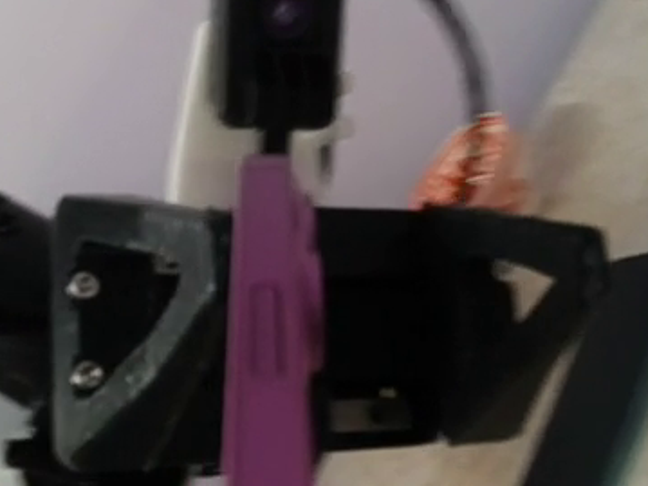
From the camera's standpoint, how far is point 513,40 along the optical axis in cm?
76.9

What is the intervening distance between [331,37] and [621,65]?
0.443 metres

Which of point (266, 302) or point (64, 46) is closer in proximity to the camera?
point (266, 302)

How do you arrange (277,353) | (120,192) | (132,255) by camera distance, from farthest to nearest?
1. (120,192)
2. (132,255)
3. (277,353)

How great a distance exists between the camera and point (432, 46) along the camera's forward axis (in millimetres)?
754

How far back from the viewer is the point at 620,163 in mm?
571

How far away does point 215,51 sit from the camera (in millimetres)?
251

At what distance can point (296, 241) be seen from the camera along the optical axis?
112mm

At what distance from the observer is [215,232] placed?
0.519 feet

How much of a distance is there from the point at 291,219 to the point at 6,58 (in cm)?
63.1

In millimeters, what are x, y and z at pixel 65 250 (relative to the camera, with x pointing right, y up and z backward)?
(-62, -1, -215)

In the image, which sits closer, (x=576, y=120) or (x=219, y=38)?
(x=219, y=38)

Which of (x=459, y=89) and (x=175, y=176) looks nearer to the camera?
(x=175, y=176)

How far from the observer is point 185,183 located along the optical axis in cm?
26.4

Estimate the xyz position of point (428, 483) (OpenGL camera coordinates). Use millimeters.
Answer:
(66, -149, -563)

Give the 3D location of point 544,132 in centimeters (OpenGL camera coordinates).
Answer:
(16.9, 8.5, -69.9)

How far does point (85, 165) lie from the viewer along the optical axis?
0.707 metres

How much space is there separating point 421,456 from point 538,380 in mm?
384

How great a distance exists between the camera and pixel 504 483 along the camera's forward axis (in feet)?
1.609

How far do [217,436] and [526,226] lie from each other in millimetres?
92

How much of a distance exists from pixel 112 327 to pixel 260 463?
0.468 feet

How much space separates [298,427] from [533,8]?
2.435 feet

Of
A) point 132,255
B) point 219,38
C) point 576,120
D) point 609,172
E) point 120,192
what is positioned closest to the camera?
point 132,255
